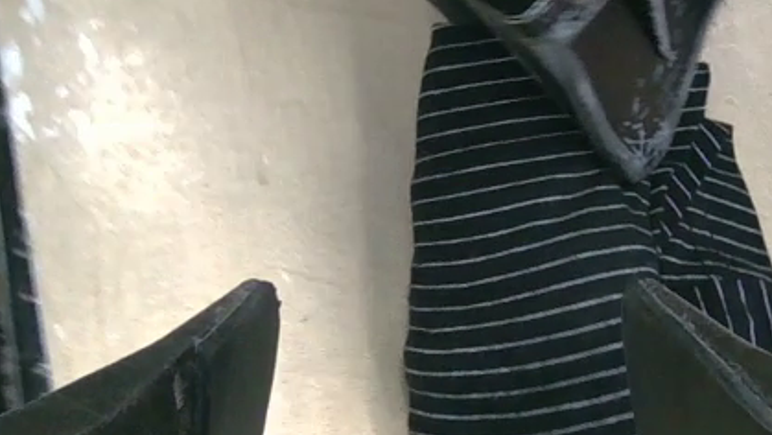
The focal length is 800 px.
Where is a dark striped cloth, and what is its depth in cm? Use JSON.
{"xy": [538, 233], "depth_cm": 18.2}
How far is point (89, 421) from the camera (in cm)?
8.2
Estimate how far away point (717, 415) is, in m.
0.096
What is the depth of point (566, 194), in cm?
18.2
